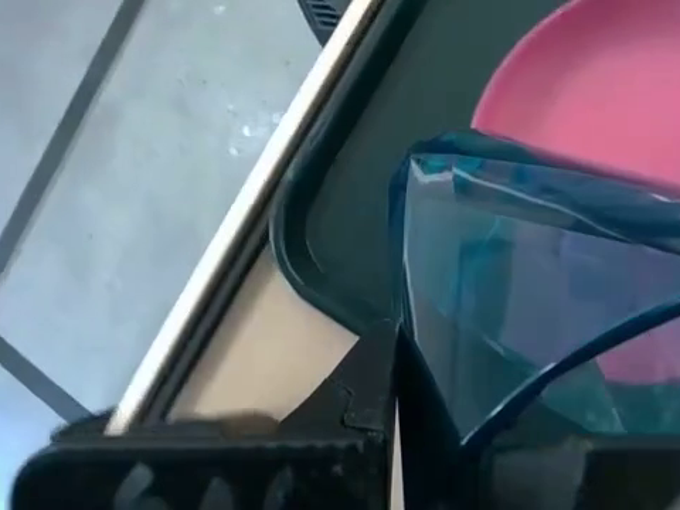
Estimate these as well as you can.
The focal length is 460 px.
<question>Work out how far the spot at pixel (206,374) is from the camera's viewpoint. Measure in m.</question>
<answer>Approx. 0.406 m</answer>
<question>What's the camera-distance offset of the spot at pixel (104,27) beyond the spot at pixel (459,81) (m)?</question>
<answer>Approx. 1.272 m</answer>
<question>please estimate depth for the spot at pixel (445,98)
Measure in m.</question>
<answer>Approx. 0.373 m</answer>
<question>Given the spot at pixel (65,115) and the spot at pixel (628,116), return the one farther from the camera.</question>
<answer>The spot at pixel (65,115)</answer>
<question>I'd like the distance from the camera to the spot at pixel (109,131). Measure in m.</question>
<answer>Approx. 1.584 m</answer>
<question>Work out how far the spot at pixel (628,116) is from the spot at pixel (445,98). Measure in m.</question>
<answer>Approx. 0.135 m</answer>
